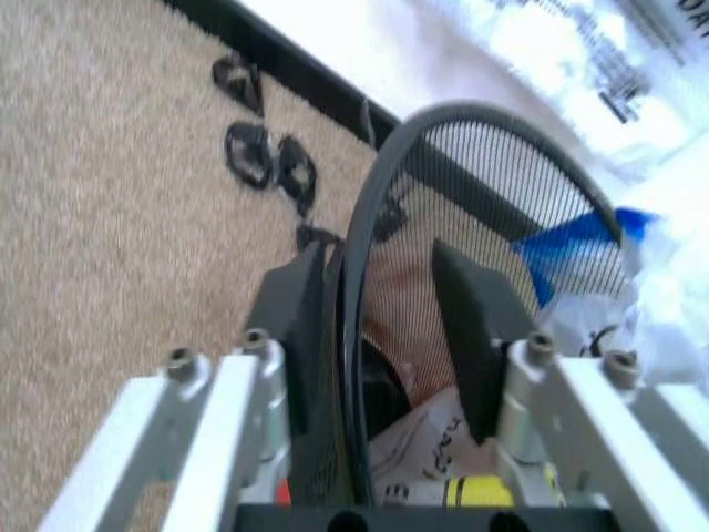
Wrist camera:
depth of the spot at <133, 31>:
38.4 cm
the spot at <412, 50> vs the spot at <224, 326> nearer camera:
the spot at <224, 326>
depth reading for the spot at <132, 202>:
33.9 cm
